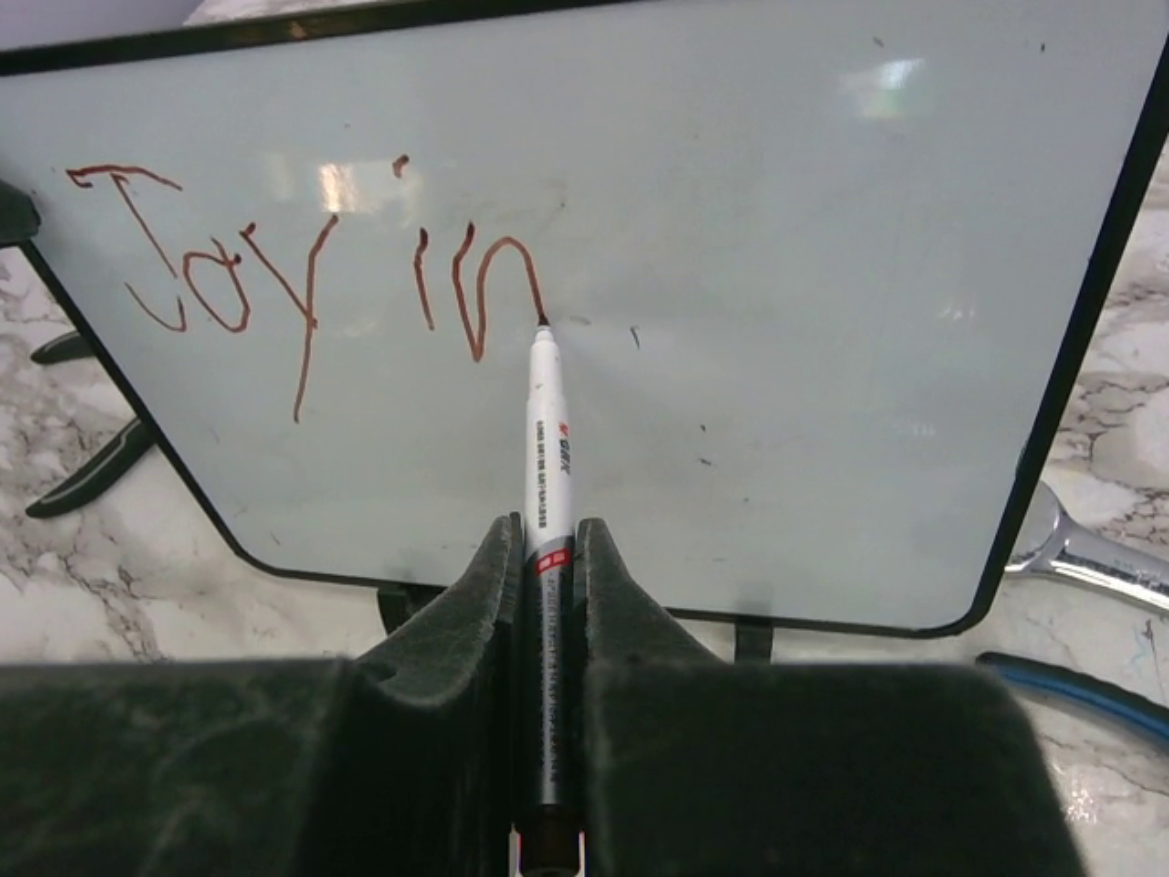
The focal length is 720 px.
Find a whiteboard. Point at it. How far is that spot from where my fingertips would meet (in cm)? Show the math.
Where the fingertips would meet: pixel (562, 538), depth ≈ 14.9 cm
Whiteboard: pixel (806, 223), depth ≈ 15.9 cm
Forward = object depth − fingertip depth = 15.9 − 14.9 = 1.0 cm
Right of the fingertips ≈ 5.4 cm
Down from the fingertips ≈ -6.8 cm
Straight-line distance = √(forward² + right² + down²) = √(1.0² + 5.4² + (-6.8)²) = 8.7 cm
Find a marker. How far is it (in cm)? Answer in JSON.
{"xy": [545, 784], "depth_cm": 8.9}
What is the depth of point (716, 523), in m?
0.231
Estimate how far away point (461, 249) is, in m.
0.186
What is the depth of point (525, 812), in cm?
8.8
